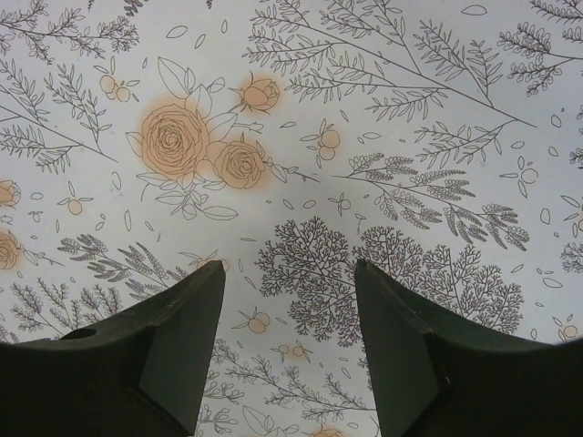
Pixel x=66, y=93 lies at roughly 204 mm from the camera.
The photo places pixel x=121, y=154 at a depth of 209 mm.
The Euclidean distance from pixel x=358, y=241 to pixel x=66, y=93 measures 189 mm.
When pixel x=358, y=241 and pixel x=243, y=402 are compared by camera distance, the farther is pixel x=243, y=402.
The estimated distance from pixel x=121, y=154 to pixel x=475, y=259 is 212 mm.
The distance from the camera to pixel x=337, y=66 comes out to 186 mm.
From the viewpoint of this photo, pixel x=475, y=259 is 200 mm away.
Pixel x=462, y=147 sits 188 mm from the camera.
